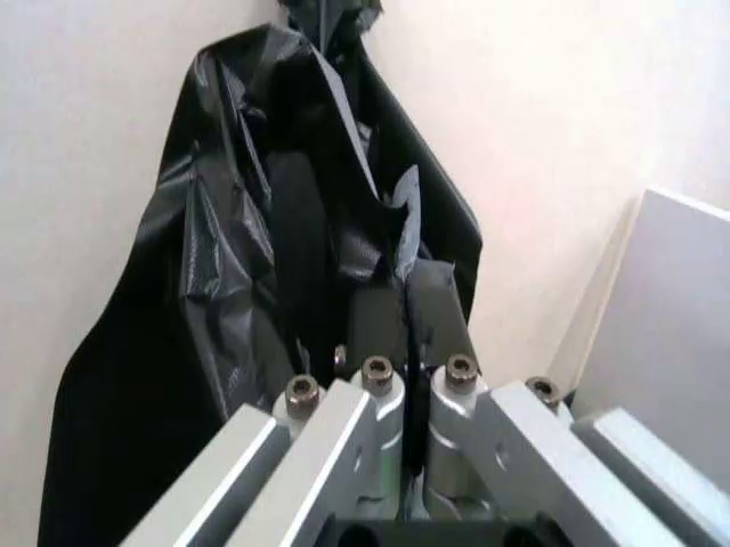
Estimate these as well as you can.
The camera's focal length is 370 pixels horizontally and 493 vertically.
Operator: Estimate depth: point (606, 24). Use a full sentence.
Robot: The range from the camera to point (606, 24) is 450mm.
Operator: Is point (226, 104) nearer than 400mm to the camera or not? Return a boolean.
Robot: true
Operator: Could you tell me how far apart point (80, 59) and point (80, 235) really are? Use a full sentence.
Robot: The direct distance between point (80, 59) and point (80, 235) works out to 86mm.
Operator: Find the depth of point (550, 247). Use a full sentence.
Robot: Measured from the camera, point (550, 247) is 561mm away.
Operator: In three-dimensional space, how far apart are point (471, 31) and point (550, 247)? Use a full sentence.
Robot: As the crow flies, point (471, 31) to point (550, 247) is 308mm.
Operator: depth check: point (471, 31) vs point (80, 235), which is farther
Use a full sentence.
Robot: Of point (471, 31) and point (80, 235), the more distant from the viewpoint is point (471, 31).
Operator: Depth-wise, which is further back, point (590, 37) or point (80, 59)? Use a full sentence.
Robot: Of the two, point (590, 37) and point (80, 59), the farther is point (590, 37).
